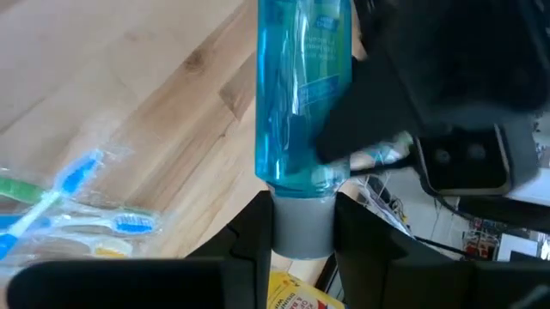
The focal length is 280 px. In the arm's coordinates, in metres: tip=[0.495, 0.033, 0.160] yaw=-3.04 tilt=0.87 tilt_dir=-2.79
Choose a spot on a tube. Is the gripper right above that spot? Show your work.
Tube: at (302, 94)
Spot straight below the gripper: (127, 155)
Gap right in the picture ≈ -0.013 m (measured in the arm's xy plane; from this camera angle, the point appears right of the landing spot)
Gap up in the picture ≈ 0.041 m
Picture right, in the arm's axes = (cos(yaw), sin(yaw)) = (cos(-3.04), sin(-3.04)) = (-0.995, -0.101)
Picture up, in the arm's axes = (-sin(yaw), cos(yaw)) = (0.101, -0.995)
Move = gap right × picture right + gap up × picture up = -0.013 × (-0.995, -0.101) + 0.041 × (0.101, -0.995) = (0.017, -0.039) m
New position = tip + move = (0.495, 0.033) + (0.017, -0.039) = (0.512, -0.006) m
Length of the move = √(0.017² + (-0.039)²) = 0.043 m
Lined up (within 0.02 m)? 0.043 ≥ 0.02, so no
